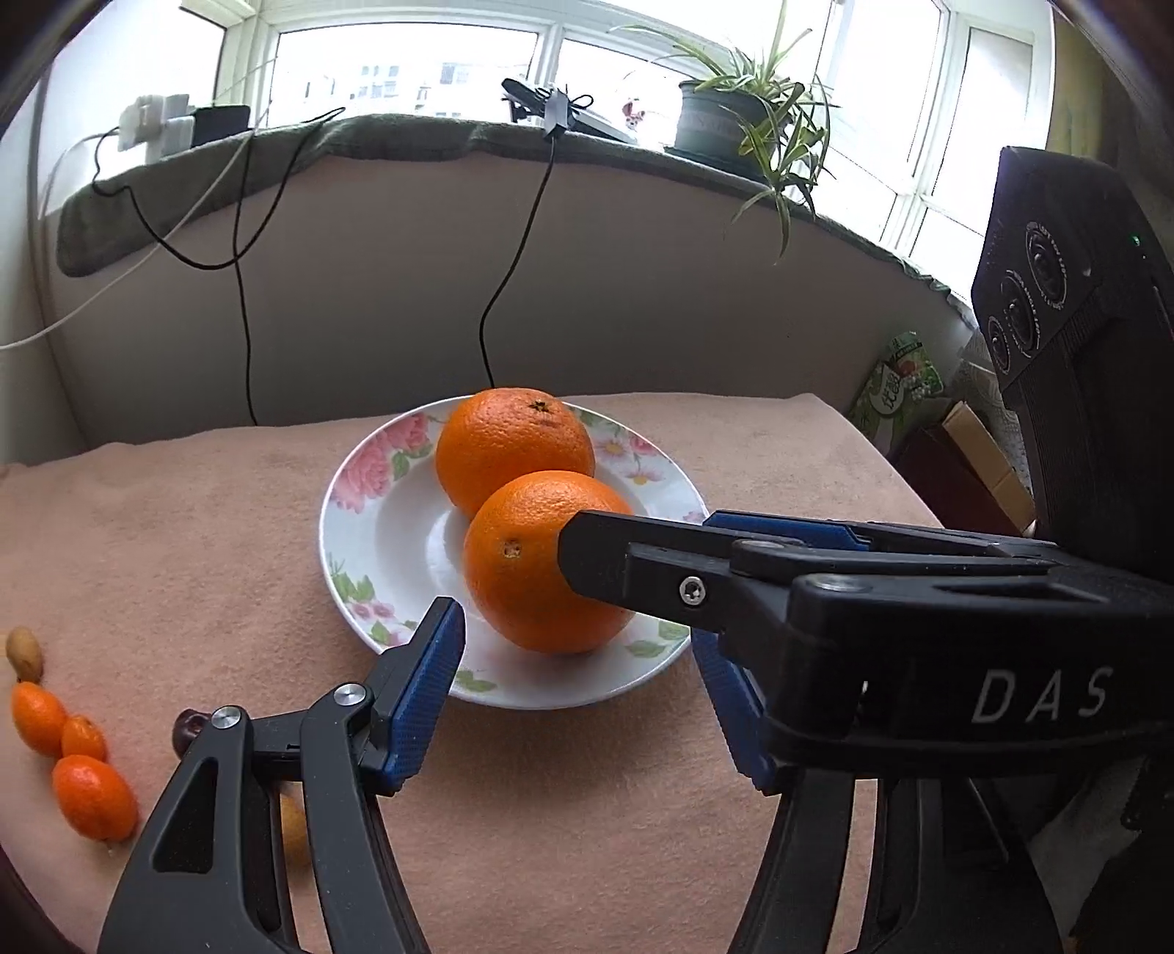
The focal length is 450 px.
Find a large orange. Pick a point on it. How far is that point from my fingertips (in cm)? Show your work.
Where the fingertips would meet: pixel (577, 605), depth ≈ 13.1 cm
Large orange: pixel (515, 581), depth ≈ 13.1 cm
Forward = object depth - fingertip depth = 13.1 - 13.1 = 0.0 cm
Right of the fingertips ≈ -1.8 cm
Down from the fingertips ≈ -0.7 cm
Distance = √(forward² + right² + down²) = √(0.0² + (-1.8)² + (-0.7)²) = 1.9 cm
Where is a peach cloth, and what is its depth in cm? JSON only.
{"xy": [601, 856], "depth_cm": 11.9}
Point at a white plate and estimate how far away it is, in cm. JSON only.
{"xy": [389, 528], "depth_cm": 19.3}
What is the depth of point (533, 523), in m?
0.135
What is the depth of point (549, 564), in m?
0.131
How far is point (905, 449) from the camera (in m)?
0.675
